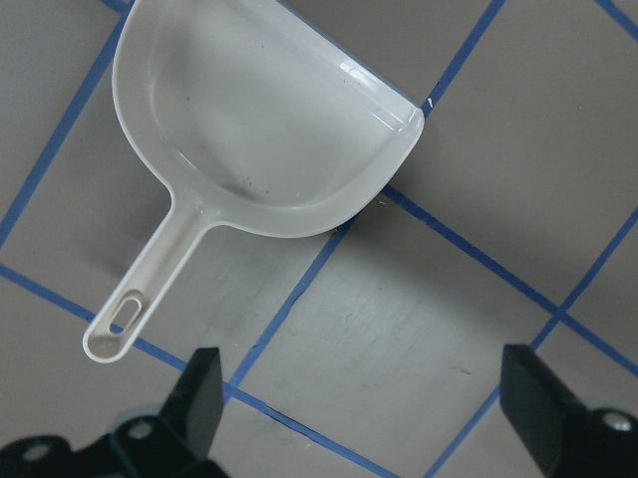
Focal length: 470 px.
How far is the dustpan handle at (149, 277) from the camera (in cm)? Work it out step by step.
True size ≈ 12.5 cm
Endpoints: (94, 360), (197, 207)
Size in pixels = √((197 - 94)² + (360 - 207)²) = 184 px
Depth = focal length × true size / size in pixels = 470 × 12.5 / 184 = 31.9 cm
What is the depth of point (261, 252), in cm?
41.6
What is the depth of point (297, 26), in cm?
37.0
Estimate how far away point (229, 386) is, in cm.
44.2
